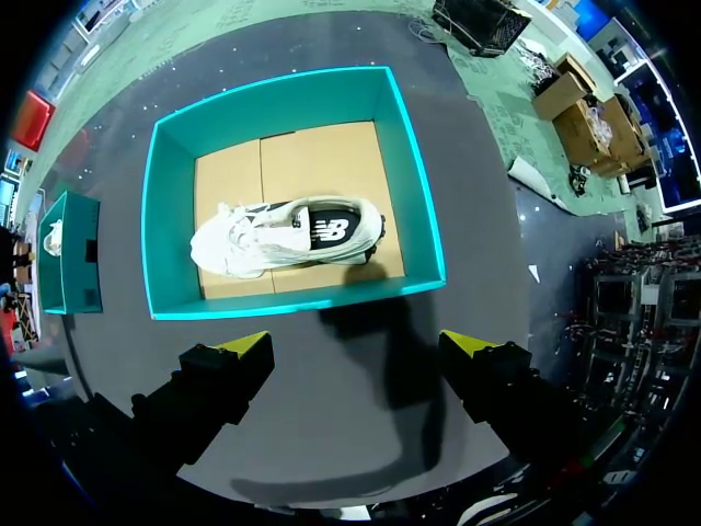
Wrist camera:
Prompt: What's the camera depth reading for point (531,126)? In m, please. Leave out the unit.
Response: 1.294

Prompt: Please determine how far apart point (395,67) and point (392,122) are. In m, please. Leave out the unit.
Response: 1.450

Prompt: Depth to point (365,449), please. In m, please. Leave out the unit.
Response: 0.343

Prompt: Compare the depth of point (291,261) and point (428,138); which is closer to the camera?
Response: point (291,261)

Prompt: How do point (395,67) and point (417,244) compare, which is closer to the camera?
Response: point (417,244)

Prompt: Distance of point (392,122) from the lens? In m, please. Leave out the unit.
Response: 0.285

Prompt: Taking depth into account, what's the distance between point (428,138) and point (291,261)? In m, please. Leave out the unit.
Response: 0.337

